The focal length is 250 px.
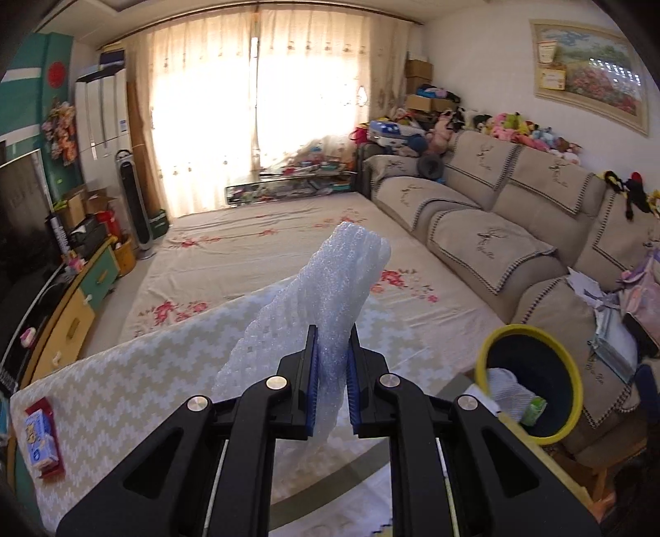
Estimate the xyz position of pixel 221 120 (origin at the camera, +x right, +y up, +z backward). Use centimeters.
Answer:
(-102.0, 145.8, -196.6)

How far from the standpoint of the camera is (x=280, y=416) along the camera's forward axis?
6.4 cm

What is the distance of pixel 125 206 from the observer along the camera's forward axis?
156.3 cm

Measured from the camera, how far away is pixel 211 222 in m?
1.900

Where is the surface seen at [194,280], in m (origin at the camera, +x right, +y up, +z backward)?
(-0.724, -0.043, -1.245)

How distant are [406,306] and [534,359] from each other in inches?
29.12

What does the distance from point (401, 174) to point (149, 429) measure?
2.123 metres

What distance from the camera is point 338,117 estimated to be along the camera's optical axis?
2.289 m

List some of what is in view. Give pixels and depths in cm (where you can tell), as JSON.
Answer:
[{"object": "blue carton", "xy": [39, 433]}, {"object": "zigzag tablecloth", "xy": [136, 384], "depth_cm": 21.1}, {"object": "bin", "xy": [532, 384], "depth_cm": 35.3}, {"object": "white foam net sleeve", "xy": [330, 298]}]

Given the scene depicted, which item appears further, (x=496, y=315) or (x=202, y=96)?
(x=202, y=96)

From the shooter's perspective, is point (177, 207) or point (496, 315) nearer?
point (496, 315)

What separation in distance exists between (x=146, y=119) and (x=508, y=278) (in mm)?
3061

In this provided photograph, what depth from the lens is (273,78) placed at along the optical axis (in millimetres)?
1871

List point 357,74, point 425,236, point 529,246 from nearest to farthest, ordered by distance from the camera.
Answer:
point 529,246
point 425,236
point 357,74

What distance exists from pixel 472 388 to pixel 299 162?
2.554m

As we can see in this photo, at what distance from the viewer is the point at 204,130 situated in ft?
6.452

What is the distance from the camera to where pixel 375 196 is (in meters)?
2.062

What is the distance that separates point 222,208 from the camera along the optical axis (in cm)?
218.8
